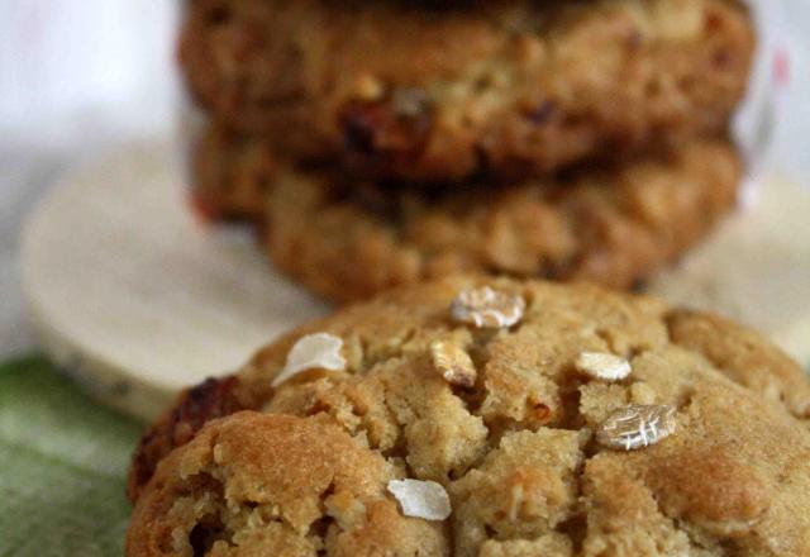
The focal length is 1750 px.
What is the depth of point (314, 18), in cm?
22.6
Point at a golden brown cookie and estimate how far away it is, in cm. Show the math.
Pixel: (499, 223)
Opposite edges: (267, 242), (734, 200)
Apparent span = sqrt((734 - 267)**2 + (242 - 200)**2) = 469 px
True span ~ 6.2 cm
Distance = focal length * true span / apparent span = 1750 * 6.2 / 469 = 23.1 cm
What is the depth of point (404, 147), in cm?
21.4
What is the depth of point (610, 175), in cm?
23.6
